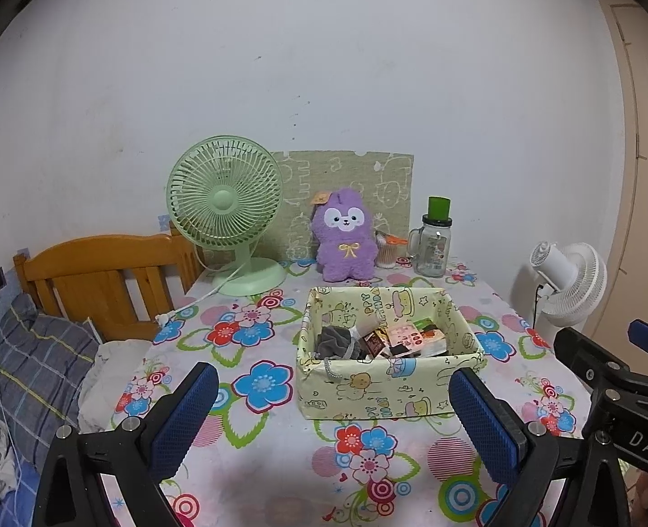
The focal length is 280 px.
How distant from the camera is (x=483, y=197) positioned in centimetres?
70.2

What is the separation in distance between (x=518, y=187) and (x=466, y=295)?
1.492ft

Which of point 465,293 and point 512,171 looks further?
point 512,171

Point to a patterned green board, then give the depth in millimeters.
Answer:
[374,181], 678 millimeters

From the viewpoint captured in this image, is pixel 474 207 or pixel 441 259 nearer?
pixel 441 259

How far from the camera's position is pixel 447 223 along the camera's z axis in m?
0.58

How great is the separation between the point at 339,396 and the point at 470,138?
2.386ft

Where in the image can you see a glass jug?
[433,245]

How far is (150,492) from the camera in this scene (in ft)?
0.12

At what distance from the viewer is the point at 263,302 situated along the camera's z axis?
54.1cm

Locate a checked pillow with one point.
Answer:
[35, 367]

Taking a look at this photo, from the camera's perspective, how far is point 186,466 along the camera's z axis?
8.44 inches

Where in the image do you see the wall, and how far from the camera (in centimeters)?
(328,68), 55.9 centimeters

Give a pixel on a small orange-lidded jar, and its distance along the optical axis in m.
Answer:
(388, 254), 0.669 m

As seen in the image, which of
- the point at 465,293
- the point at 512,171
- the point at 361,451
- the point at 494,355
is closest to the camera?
the point at 361,451

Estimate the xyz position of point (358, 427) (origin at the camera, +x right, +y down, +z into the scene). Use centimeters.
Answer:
(3.9, 18.5, 27.4)

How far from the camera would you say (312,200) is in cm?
65.6

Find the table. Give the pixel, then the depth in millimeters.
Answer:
[283, 503], 188 millimeters

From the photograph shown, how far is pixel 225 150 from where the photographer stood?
42.9 cm

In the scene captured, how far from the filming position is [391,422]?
0.28 meters

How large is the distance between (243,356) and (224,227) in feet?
0.74

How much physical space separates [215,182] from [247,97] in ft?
0.98

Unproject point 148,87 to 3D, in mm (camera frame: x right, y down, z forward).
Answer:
(-468, -480, 523)
